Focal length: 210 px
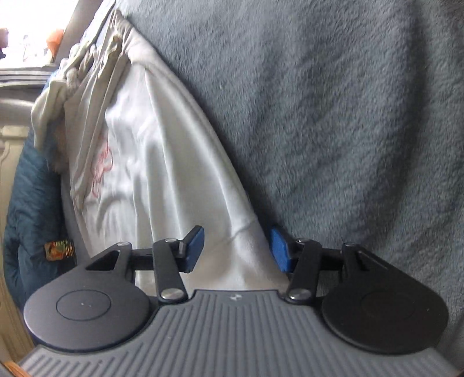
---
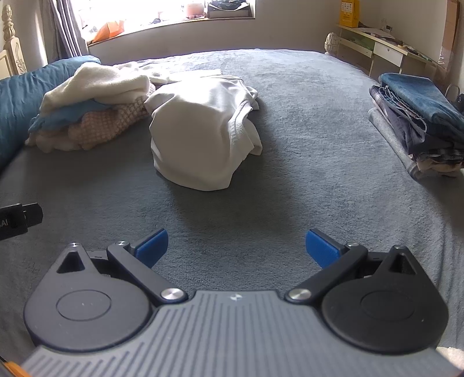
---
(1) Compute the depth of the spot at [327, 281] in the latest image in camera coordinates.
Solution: 6.4 cm
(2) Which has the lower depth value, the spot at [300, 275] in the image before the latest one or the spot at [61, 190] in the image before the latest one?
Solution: The spot at [300, 275] in the image before the latest one
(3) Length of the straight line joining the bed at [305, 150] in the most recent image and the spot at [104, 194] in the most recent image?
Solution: 39.6 cm
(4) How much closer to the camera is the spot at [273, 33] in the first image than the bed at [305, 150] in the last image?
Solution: 27.3 cm
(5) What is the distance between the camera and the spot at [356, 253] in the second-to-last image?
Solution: 7.8 cm
